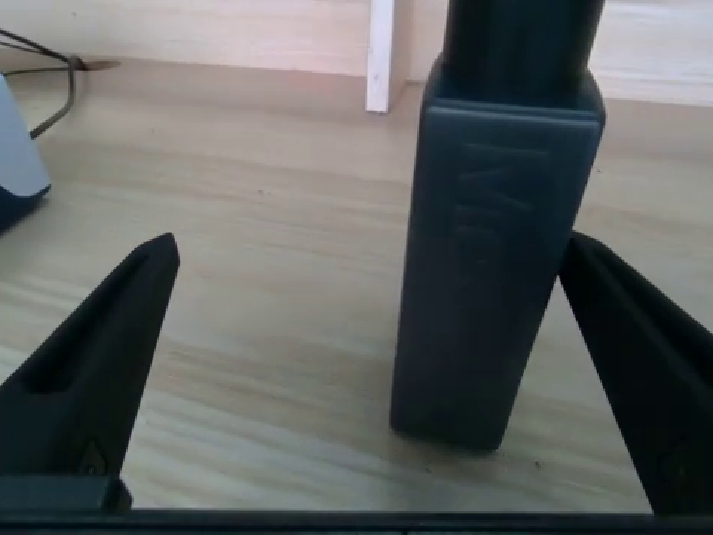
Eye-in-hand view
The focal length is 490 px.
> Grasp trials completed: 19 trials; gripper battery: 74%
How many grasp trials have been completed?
19 trials
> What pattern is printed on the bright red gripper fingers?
The fingers are plain black.
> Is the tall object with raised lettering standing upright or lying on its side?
Standing upright
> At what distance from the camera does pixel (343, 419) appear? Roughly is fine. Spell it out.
Sixteen centimetres.
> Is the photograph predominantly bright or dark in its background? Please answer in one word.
Bright
